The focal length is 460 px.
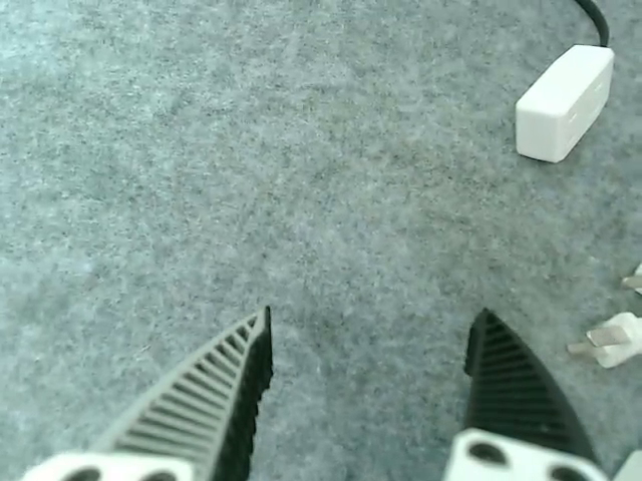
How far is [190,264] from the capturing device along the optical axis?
0.168 m

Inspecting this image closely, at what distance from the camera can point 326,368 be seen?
16.3cm

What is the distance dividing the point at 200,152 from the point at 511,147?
0.130m

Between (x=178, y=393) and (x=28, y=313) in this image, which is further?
(x=28, y=313)

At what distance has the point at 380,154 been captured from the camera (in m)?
0.188

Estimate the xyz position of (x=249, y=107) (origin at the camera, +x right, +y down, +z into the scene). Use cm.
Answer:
(-2.5, -5.3, 18.7)

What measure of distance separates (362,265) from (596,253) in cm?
9.7

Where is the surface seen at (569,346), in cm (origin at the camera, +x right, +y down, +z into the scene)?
(9.8, 4.2, 17.5)

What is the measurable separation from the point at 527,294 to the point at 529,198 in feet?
0.131

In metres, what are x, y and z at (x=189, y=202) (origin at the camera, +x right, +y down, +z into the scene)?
(-0.047, -0.012, 0.174)

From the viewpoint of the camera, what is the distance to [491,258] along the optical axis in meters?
0.181

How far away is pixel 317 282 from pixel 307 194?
1.37 inches

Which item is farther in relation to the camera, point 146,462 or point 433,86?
point 433,86

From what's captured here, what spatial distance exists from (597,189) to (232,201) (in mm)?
153

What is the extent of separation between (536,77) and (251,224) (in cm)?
14.5

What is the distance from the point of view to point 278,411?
0.157 meters

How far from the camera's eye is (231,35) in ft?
0.644

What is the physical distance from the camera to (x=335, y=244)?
0.575ft

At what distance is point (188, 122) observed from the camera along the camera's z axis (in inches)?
7.21

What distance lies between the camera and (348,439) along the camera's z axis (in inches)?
6.19
